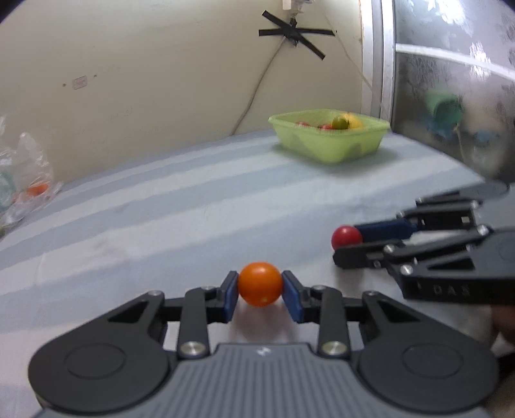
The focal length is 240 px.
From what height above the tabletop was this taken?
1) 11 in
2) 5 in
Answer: 2
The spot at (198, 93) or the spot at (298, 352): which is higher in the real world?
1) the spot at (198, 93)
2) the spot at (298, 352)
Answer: 1
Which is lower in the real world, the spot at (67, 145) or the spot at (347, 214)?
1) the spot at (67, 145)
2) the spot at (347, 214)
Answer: 2
